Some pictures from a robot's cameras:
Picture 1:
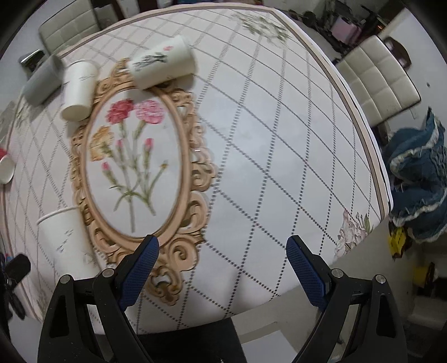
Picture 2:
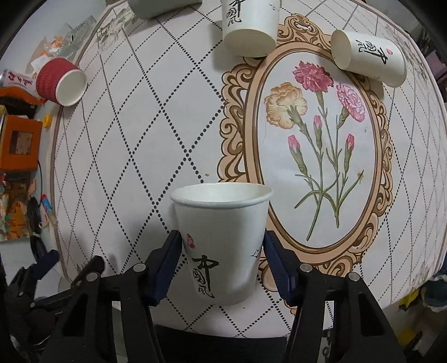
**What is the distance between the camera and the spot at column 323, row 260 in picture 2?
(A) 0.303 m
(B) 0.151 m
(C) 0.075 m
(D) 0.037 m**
B

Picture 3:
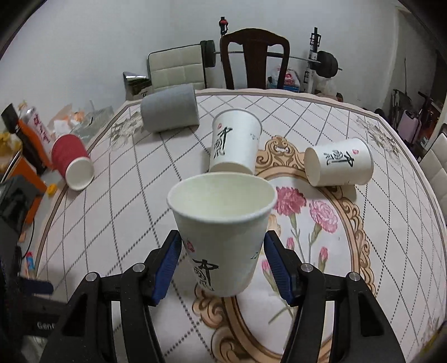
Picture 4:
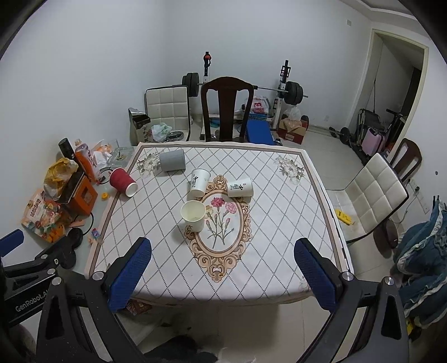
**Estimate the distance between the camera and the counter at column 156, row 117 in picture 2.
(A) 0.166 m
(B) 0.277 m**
A

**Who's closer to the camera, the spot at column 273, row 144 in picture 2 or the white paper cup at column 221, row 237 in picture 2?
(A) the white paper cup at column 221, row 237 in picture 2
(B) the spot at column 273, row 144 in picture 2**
A

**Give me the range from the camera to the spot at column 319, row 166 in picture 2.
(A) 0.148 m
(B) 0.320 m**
A

